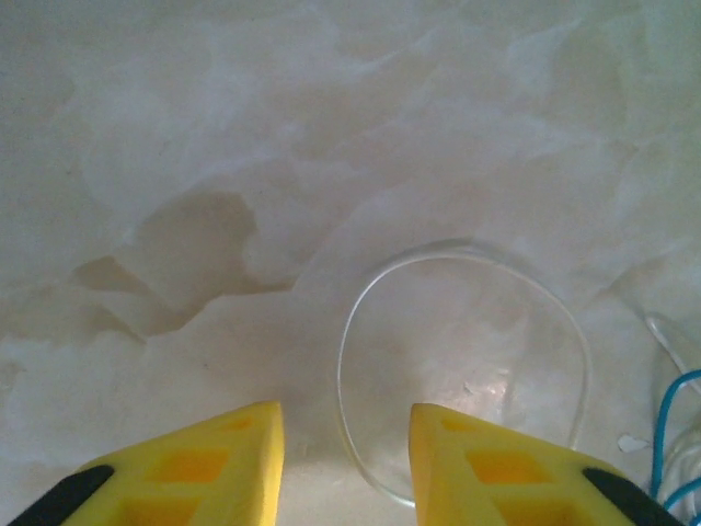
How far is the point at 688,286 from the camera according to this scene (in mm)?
116

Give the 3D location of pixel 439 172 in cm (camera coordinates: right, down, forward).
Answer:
(2.3, -2.2, 10.2)

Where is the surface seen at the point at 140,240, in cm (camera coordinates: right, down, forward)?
(-4.4, -0.6, 9.3)

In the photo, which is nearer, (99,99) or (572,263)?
(99,99)

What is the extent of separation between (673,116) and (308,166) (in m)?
0.095

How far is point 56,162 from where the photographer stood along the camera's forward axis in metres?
0.088

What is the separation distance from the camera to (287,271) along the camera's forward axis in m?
0.098

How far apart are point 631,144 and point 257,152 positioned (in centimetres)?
9.4

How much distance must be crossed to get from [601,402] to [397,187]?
81 mm

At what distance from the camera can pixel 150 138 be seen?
91mm

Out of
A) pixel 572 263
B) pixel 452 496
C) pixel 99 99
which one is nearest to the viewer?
pixel 452 496

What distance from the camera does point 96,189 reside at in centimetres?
9.0

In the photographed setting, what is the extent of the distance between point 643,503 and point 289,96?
0.094 m

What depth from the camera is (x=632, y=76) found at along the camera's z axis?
107 millimetres

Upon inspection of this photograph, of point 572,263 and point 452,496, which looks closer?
point 452,496

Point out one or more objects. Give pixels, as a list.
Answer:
- blue cable (661, 438)
- thin white cable (338, 369)

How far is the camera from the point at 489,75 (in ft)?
0.331

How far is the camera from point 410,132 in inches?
3.91
